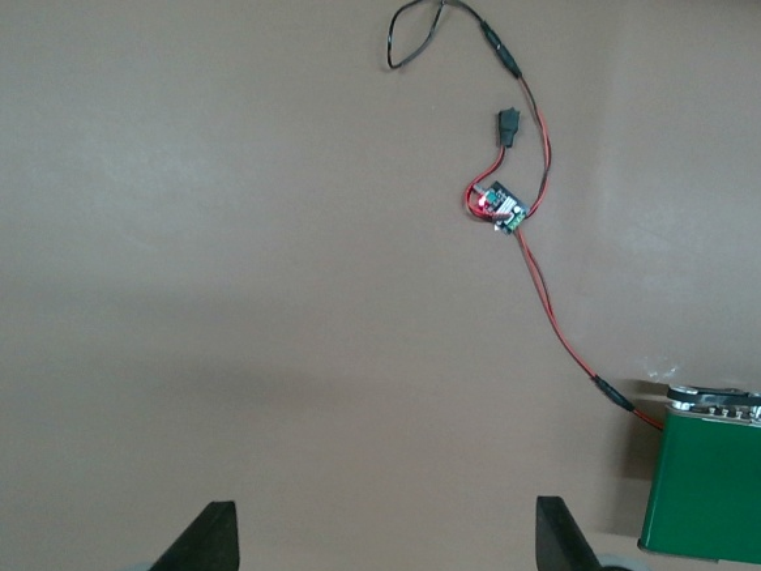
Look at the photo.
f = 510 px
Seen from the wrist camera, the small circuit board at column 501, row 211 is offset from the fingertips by 95mm to the right.
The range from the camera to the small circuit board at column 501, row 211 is 541mm.
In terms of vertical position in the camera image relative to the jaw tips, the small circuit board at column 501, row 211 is further up.
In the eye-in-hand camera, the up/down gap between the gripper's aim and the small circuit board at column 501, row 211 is 144mm up.
